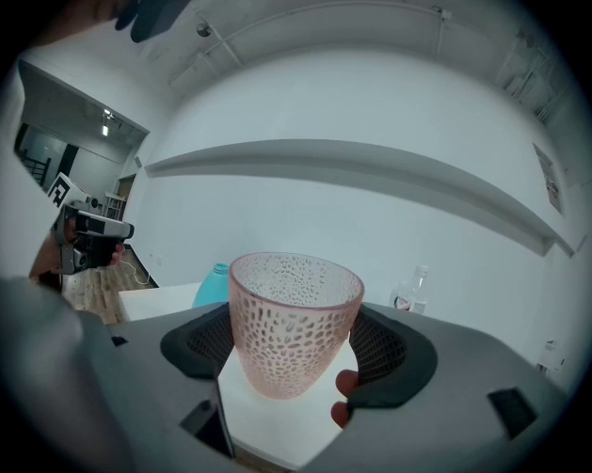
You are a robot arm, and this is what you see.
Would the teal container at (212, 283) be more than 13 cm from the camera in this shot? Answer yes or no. yes
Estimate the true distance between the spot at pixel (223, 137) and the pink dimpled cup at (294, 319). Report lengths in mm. approximately 1237 mm
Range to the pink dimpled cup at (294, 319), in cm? approximately 5.2 cm
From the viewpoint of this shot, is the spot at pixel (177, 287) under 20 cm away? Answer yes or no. no
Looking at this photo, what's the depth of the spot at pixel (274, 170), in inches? approximately 33.7 in
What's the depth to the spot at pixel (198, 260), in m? approximately 0.972 m
